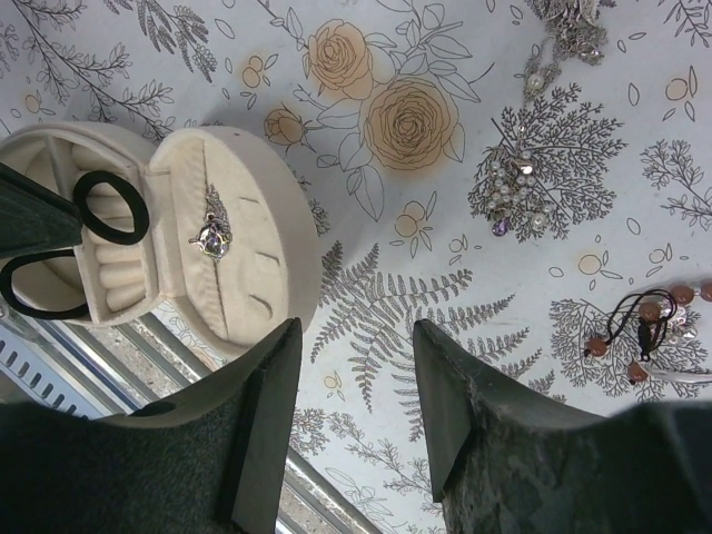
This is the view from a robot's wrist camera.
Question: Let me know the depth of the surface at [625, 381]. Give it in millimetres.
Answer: 201 millimetres

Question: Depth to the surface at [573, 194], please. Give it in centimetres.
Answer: 18.0 centimetres

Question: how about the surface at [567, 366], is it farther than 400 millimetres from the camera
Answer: no

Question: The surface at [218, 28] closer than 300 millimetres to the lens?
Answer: yes

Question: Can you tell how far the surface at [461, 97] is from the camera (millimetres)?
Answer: 178 millimetres

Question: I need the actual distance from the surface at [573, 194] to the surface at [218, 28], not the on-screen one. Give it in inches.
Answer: 6.7 inches

